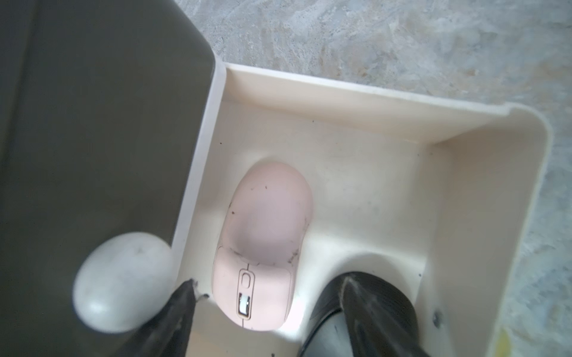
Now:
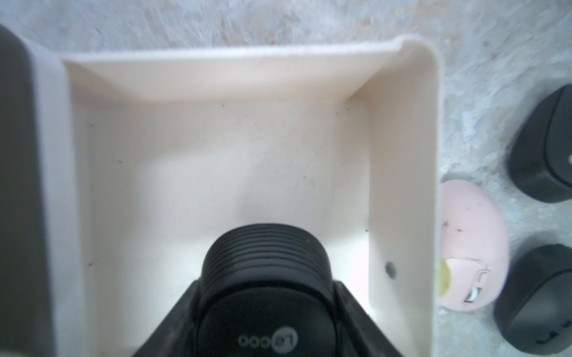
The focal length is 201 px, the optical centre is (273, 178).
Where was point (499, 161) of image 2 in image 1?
out of view
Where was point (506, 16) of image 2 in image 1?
out of view
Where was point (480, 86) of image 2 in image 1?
out of view
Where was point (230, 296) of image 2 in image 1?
moved
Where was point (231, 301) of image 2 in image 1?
moved
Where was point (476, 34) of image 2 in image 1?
out of view
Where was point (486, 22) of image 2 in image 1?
out of view
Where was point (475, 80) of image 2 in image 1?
out of view
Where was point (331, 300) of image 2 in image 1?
on the gripper
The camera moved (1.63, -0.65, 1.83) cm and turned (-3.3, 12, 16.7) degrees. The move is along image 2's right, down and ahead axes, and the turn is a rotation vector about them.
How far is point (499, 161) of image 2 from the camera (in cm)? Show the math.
In image 1: out of view, so can't triangulate
Depth by eye: about 18.9 cm
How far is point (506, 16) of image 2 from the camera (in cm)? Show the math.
In image 1: out of view, so can't triangulate
Depth by eye: about 18.6 cm
